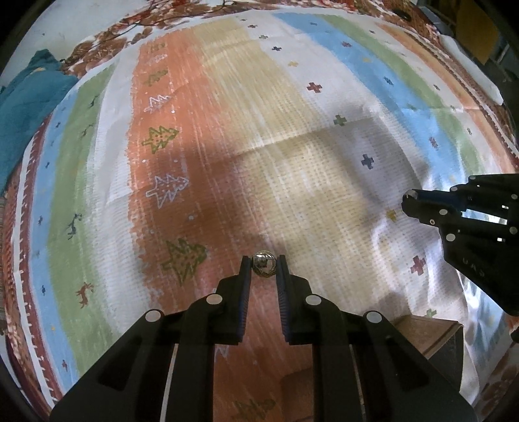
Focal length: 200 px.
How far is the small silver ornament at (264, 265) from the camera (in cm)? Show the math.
Real size ≈ 1.7 cm
Opposite edges: (264, 251), (264, 277)
Size in pixels = 277 − 251 = 26 px
Depth = focal length × real size / size in pixels = 200 × 1.7 / 26 = 13.1 cm
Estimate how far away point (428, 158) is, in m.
0.18
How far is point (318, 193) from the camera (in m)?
0.17
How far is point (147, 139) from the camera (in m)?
0.18
